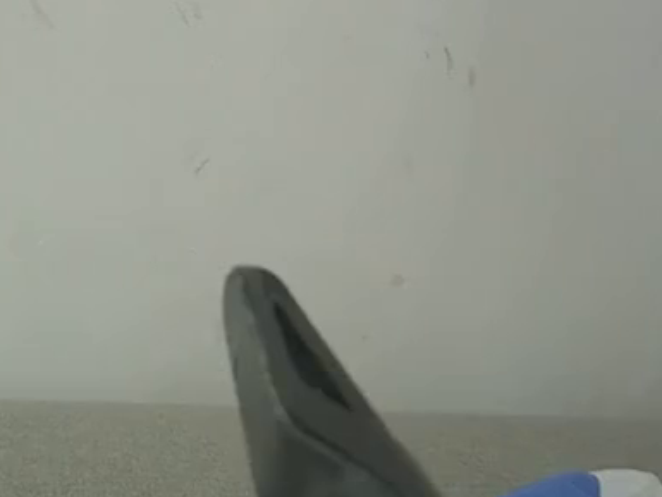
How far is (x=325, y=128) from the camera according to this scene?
595 millimetres

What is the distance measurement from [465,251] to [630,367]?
16.9 centimetres

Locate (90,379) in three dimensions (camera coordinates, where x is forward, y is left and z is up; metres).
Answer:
(0.620, 0.176, -0.099)

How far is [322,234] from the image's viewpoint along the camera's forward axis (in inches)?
24.60

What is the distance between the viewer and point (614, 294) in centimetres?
70.3

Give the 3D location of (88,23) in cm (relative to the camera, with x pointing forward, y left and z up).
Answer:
(52.4, 15.3, 14.6)

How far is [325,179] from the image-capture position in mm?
610

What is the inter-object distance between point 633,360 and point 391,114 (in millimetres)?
280

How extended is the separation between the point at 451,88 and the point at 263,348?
539mm

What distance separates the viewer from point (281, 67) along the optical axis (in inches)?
22.50

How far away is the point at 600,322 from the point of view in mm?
709

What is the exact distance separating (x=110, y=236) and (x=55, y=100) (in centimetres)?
10.5

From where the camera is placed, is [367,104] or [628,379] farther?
[628,379]

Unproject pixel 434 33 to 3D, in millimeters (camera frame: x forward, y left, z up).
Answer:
(591, -66, 143)

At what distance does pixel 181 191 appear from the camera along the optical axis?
58.5 centimetres

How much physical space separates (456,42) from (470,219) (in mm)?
128

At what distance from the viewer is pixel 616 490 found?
408 mm

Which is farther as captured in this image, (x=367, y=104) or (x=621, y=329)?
(x=621, y=329)

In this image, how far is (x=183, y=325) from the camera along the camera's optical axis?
623 mm

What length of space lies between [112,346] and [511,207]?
30.1 cm
